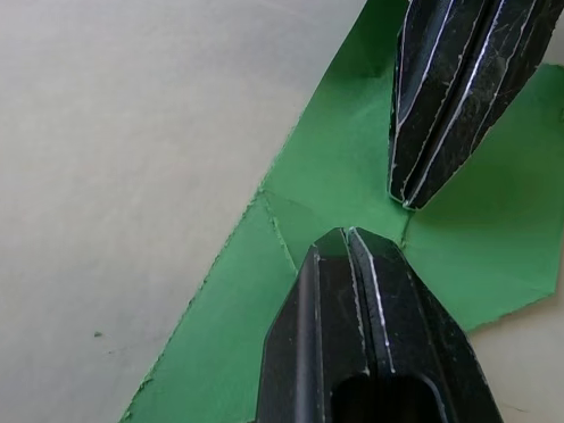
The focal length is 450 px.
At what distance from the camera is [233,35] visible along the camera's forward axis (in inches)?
5.56

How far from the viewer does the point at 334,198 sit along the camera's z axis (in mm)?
107

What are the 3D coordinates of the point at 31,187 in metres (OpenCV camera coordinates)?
(-0.061, -0.006, 0.113)

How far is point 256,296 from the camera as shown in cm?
9.4

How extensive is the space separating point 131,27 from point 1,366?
10.4 cm

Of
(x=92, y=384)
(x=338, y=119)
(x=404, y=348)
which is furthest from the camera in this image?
(x=338, y=119)

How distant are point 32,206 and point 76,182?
0.011 m

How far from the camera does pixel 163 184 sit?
0.112 m

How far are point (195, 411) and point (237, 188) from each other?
0.167ft

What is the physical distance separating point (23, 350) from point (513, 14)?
123 millimetres

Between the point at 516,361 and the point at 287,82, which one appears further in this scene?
the point at 287,82

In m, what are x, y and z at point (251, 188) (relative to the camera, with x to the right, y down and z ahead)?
(-0.007, -0.006, 0.110)

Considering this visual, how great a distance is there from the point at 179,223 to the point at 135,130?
0.108 ft

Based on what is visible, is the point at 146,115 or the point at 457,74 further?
the point at 146,115

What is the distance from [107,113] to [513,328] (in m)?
0.114

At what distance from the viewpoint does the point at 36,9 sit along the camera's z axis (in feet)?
0.492

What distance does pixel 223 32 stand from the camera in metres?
0.142

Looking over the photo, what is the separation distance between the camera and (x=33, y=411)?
0.085m

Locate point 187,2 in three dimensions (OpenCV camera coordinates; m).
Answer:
(-0.031, -0.069, 0.151)

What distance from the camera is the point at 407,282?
0.069 meters

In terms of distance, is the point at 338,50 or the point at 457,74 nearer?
the point at 457,74

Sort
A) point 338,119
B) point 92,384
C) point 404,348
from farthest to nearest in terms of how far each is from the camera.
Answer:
point 338,119
point 92,384
point 404,348

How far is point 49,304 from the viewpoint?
0.316 ft
